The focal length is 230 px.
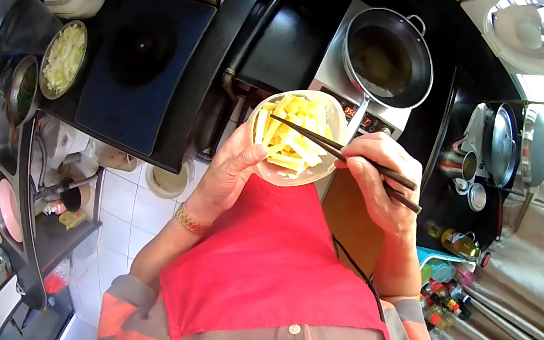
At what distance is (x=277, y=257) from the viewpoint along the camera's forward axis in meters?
0.287

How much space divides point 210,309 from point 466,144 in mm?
972

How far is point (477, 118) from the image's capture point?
59.4 cm

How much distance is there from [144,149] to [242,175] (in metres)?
0.300

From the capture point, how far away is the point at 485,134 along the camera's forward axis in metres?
0.594

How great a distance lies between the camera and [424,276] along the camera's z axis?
61.7 cm

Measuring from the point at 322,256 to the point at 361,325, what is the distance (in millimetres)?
136

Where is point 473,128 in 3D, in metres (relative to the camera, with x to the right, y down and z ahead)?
(0.776, -0.169, 0.616)

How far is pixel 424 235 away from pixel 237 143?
900 millimetres

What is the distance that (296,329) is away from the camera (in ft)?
0.562

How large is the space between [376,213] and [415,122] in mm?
835

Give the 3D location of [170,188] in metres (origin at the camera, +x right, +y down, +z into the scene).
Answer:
(-0.635, 0.112, 1.319)

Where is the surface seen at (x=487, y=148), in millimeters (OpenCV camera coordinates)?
(861, -93, 604)

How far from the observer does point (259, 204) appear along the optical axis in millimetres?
424

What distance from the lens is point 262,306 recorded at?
191 millimetres

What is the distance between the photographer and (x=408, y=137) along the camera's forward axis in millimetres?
849

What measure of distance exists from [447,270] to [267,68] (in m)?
1.746

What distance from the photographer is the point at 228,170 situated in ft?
1.006
